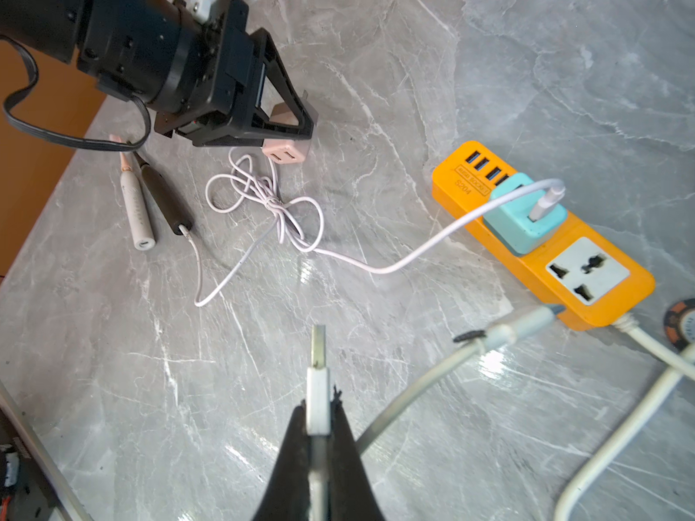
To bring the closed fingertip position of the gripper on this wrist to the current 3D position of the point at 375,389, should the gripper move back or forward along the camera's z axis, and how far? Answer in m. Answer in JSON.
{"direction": "forward", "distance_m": 0.167}

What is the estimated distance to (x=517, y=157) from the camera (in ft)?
0.928

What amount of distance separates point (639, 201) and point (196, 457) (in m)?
0.448

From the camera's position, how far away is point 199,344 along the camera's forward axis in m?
0.321

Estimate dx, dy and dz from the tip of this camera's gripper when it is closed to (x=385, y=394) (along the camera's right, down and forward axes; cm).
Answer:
(4.0, 5.9, 16.4)

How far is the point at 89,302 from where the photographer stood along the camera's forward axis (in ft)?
1.269

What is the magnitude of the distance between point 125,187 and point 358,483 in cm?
48.6

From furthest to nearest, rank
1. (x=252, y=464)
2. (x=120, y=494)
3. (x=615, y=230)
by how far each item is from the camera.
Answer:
(x=120, y=494) > (x=252, y=464) > (x=615, y=230)

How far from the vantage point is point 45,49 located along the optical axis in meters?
0.130

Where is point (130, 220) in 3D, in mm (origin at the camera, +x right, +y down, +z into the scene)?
(-302, -52, 374)

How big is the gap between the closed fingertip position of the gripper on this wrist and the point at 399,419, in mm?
181

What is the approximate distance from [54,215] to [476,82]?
677 mm

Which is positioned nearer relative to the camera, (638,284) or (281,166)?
(638,284)

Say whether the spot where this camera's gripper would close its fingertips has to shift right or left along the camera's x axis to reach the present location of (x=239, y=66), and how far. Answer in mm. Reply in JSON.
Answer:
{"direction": "left", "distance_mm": 58}

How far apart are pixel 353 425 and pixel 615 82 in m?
0.362

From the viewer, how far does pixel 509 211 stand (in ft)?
0.654

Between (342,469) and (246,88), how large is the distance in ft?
0.641

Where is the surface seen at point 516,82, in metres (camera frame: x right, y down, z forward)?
(0.164, -0.164, 0.302)

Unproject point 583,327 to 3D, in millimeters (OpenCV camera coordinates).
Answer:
(162, 43, 222)

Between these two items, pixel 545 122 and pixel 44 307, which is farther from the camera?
pixel 44 307

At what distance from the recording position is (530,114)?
290mm

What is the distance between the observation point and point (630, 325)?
21.8cm

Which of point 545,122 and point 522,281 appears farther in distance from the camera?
point 545,122

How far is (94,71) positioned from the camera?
146mm

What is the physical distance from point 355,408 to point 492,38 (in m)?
0.375

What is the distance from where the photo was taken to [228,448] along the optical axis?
0.283 metres

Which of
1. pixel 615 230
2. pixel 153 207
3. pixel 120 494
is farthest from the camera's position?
pixel 153 207
